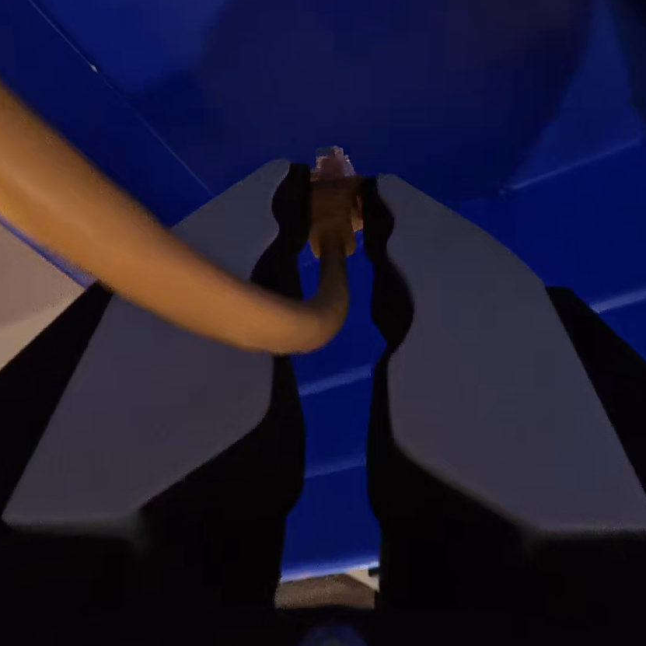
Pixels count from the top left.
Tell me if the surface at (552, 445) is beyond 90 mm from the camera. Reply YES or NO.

NO

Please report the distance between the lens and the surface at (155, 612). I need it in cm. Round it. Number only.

6

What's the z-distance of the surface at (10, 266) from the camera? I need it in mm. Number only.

241

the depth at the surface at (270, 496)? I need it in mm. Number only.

76

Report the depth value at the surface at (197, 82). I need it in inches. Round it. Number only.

7

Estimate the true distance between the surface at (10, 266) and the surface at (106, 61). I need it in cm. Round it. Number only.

11

